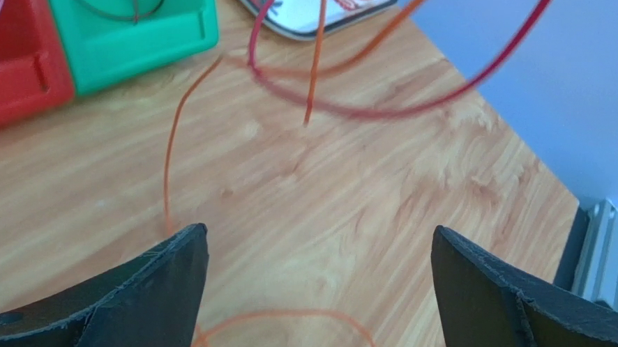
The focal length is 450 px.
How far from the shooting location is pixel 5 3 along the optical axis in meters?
0.24

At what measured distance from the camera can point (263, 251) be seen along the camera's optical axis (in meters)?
0.30

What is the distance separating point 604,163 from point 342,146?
42.6 centimetres

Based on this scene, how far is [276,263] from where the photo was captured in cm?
30.4

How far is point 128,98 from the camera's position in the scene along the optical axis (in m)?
0.32

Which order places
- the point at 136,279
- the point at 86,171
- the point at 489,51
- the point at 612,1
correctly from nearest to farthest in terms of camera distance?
the point at 136,279, the point at 86,171, the point at 612,1, the point at 489,51

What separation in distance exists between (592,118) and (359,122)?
0.37 metres

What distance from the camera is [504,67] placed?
2.064 feet

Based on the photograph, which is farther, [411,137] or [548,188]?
[548,188]

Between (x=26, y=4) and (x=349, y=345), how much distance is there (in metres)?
0.27

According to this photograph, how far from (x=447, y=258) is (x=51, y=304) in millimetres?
100

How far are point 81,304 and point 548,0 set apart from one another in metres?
0.62

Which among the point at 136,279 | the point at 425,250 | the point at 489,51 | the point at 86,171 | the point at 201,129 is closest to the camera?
the point at 136,279

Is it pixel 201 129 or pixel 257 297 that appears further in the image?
pixel 201 129

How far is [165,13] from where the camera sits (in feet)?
1.16

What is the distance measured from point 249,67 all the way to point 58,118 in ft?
0.54

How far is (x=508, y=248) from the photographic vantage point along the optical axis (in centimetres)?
44.4

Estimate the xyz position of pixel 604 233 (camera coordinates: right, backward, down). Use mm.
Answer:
(379, -564, 77)

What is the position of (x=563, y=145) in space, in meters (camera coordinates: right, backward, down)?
(0.359, -0.626, -0.040)

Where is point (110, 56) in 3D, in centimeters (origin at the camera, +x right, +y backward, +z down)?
(-12.0, -27.7, -7.1)

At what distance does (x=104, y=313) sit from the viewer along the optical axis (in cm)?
8.0

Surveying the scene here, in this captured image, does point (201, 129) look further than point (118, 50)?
Yes

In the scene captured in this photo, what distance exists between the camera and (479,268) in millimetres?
105
